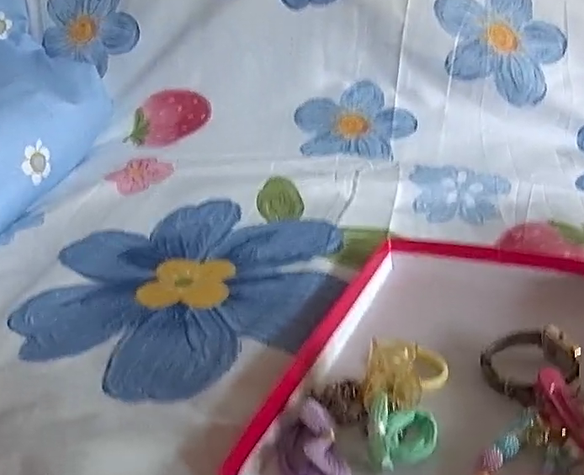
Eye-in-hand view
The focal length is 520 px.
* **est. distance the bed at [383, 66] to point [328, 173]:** 181 mm
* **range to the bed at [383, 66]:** 636 mm
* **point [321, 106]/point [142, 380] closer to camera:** point [142, 380]
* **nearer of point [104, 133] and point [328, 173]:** point [328, 173]
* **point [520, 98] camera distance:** 614 mm
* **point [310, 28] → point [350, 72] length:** 78 mm
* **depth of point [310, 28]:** 635 mm
